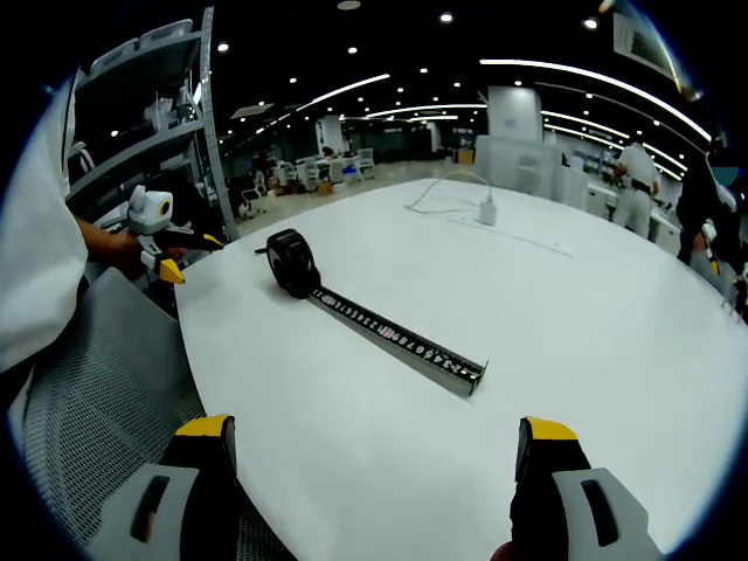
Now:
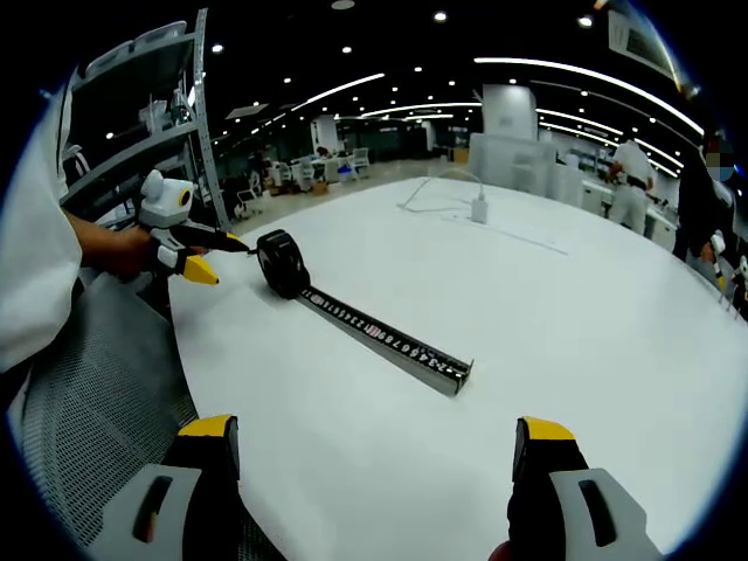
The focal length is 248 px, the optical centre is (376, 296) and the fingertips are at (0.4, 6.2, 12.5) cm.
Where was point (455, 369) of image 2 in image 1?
[469, 371]
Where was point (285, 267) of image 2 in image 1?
[296, 266]
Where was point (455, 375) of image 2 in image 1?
[469, 377]
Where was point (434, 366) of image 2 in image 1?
[448, 367]
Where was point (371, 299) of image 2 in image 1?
[382, 300]
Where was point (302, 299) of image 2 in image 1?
[312, 299]
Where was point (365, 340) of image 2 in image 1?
[378, 341]
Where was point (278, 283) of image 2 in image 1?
[288, 282]
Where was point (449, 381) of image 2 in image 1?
[463, 383]
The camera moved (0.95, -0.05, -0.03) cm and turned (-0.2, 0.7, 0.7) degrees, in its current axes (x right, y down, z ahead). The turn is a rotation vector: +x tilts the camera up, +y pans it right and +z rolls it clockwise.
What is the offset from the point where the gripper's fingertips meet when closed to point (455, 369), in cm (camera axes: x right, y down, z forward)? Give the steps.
Same point in image 1: (469, 371)
Lens distortion: too large to triangulate
Depth by eye ≈ 19.3 cm
Right of the camera ≈ 6.6 cm
Down from the camera ≈ 6.1 cm
Offset = (right, down, depth) - fingertips = (6.6, 6.1, 19.3) - (0.4, 6.2, 12.5) = (6.2, -0.1, 6.8) cm
Is that point where the fingertips would close? no
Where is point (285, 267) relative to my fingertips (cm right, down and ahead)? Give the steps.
Same point in image 1: (296, 266)
Lens distortion: small
Without the rotation = (296, 266) rotated by (0.2, -0.7, -0.7) degrees = (292, 266)
Disparity in x = 292 - 285 = 7 px, too small to triangulate
Depth by eye ≈ 30.7 cm
Right of the camera ≈ -11.9 cm
Down from the camera ≈ -3.8 cm
Offset = (right, down, depth) - fingertips = (-11.9, -3.8, 30.7) - (0.4, 6.2, 12.5) = (-12.3, -10.0, 18.2) cm
Is that point where the fingertips would close? no
